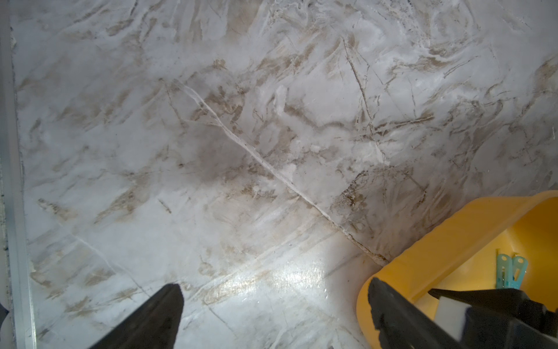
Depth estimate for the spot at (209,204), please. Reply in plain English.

The range from the camera to the spot at (209,204) is 20.2 centimeters.

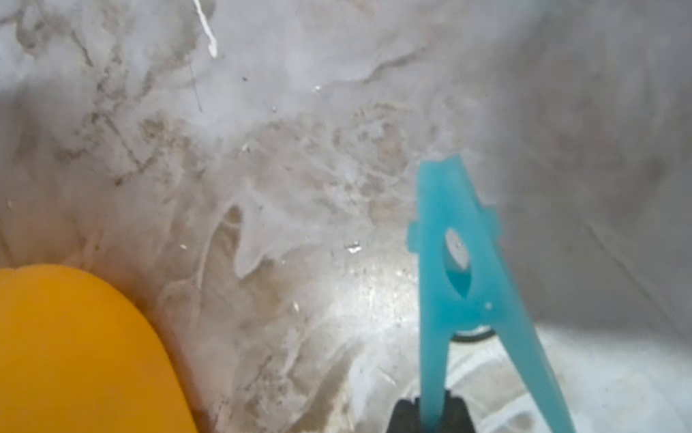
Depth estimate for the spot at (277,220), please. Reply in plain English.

The range from the camera to the spot at (277,220) is 13.4 centimeters.

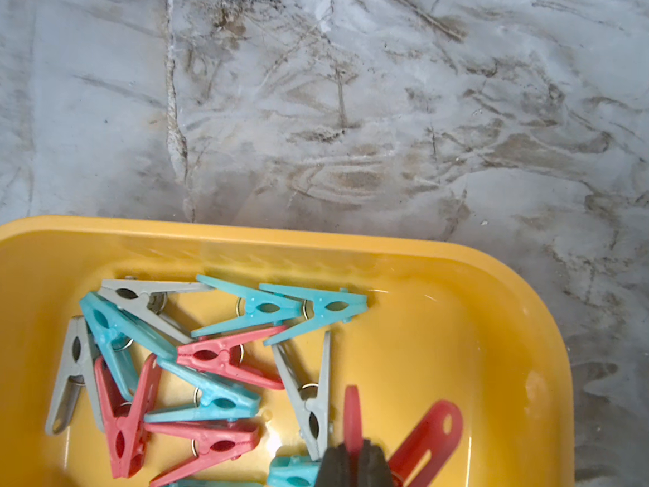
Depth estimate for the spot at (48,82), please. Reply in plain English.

The range from the camera to the spot at (48,82) is 23.4 centimeters.

